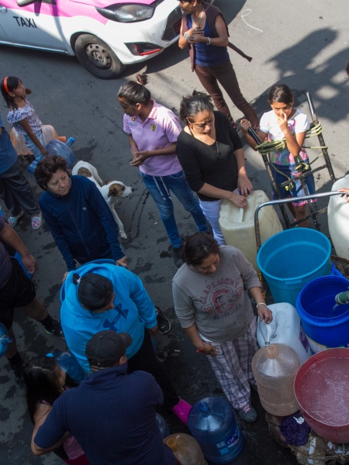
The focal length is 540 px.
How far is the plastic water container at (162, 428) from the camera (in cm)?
371.9
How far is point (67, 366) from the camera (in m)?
3.96
